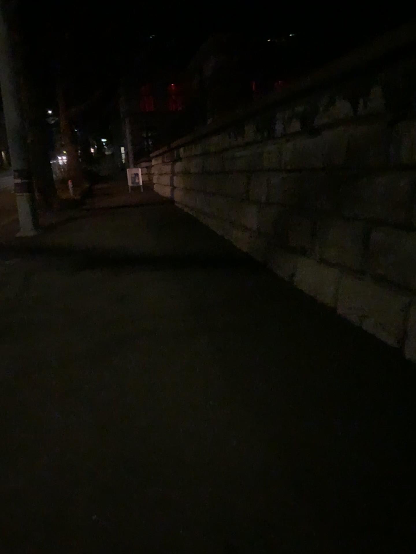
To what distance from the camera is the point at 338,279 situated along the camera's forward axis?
14.8ft

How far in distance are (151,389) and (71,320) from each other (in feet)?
6.29

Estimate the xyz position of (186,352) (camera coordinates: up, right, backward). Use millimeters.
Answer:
(-678, -172, -3816)

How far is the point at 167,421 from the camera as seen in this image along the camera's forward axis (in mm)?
2795

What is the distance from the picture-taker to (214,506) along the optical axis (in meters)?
2.07

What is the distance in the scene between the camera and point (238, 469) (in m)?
2.30

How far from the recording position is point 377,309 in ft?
12.6

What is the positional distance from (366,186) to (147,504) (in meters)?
3.10

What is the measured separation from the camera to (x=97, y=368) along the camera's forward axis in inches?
144

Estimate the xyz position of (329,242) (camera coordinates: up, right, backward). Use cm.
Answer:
(29, 124, -470)

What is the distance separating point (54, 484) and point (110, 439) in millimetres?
417

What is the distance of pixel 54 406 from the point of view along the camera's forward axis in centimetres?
309

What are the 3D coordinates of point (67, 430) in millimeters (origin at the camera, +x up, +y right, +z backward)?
(-964, -844, -2781)

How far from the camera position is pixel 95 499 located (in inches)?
85.6

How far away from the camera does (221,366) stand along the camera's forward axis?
3.52m
